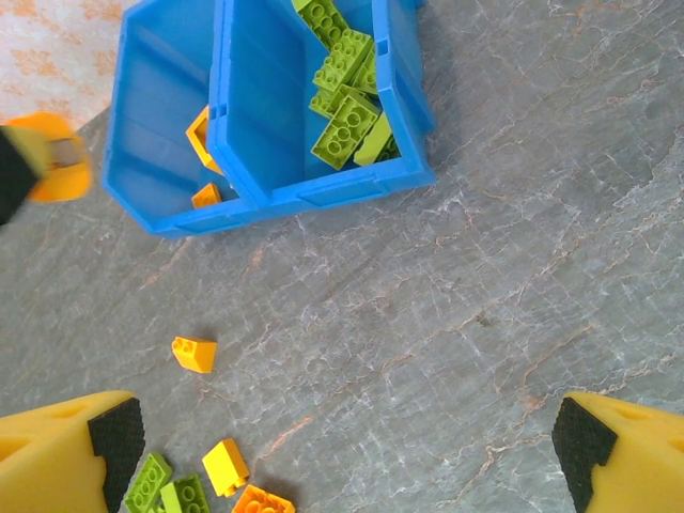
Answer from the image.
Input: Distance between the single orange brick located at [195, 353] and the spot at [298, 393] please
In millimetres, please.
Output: About 116 millimetres, straight-line.
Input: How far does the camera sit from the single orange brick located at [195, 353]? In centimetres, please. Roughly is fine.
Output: I'd say 42 centimetres.
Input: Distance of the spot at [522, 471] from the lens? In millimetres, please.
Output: That's 287 millimetres.
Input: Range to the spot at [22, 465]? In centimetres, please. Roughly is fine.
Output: 6 centimetres or so.
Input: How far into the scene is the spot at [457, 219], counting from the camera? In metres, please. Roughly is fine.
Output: Its depth is about 0.34 metres.
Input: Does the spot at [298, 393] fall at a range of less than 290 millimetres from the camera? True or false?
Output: false
